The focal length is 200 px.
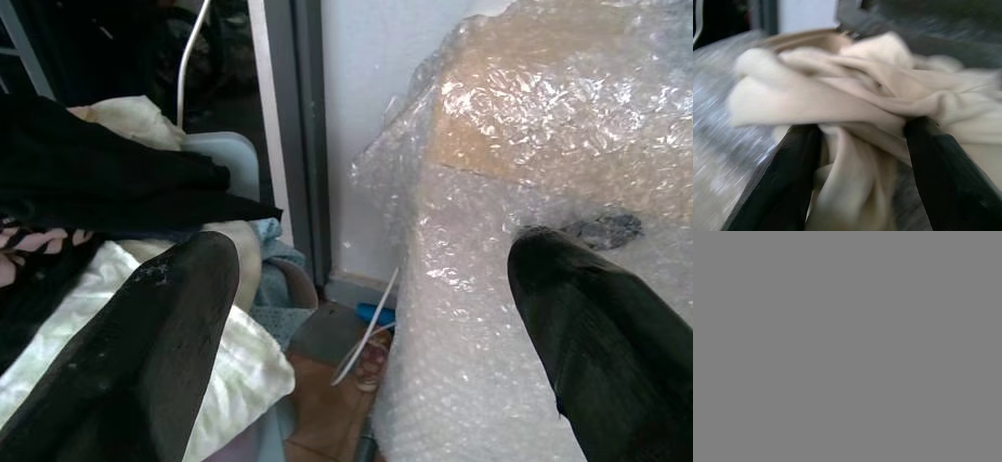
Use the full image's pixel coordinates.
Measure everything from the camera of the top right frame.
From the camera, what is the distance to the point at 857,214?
6.8 centimetres

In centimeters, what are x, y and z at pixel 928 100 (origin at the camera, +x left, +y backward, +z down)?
(-3.6, -8.7, -0.6)

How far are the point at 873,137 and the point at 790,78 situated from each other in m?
0.04

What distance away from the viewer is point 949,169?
60mm

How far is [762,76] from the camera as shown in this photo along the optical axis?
0.08 meters

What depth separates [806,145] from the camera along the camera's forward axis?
67 millimetres

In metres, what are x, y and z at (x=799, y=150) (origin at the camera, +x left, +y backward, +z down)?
(0.016, -0.064, 0.012)

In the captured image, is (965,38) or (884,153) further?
(965,38)

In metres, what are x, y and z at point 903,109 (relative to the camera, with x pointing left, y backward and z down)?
(-0.023, -0.081, -0.002)

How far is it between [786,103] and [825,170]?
2.8 centimetres

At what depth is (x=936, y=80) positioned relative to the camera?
101 mm

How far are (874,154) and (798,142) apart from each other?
0.04 metres

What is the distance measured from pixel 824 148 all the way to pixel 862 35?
15.03 inches

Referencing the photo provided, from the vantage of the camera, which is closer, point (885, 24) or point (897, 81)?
point (897, 81)

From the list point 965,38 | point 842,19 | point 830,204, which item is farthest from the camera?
point 842,19

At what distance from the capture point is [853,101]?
0.250 feet

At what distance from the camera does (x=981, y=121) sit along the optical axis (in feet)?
0.31

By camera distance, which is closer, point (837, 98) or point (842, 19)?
point (837, 98)

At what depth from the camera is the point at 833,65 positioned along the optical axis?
9.4 centimetres

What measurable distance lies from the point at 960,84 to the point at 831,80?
70mm

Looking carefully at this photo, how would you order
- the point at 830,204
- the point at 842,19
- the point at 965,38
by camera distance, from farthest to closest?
the point at 842,19, the point at 965,38, the point at 830,204

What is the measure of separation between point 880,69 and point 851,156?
1.75 inches

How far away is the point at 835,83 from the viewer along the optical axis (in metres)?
0.08
